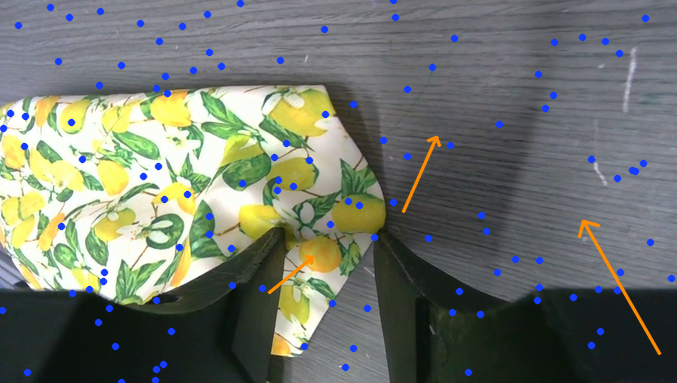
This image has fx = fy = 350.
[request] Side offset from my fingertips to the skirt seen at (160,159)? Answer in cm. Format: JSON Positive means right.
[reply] {"right_cm": -8.2}
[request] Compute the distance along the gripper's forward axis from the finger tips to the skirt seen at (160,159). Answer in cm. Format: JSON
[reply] {"answer_cm": 4.0}
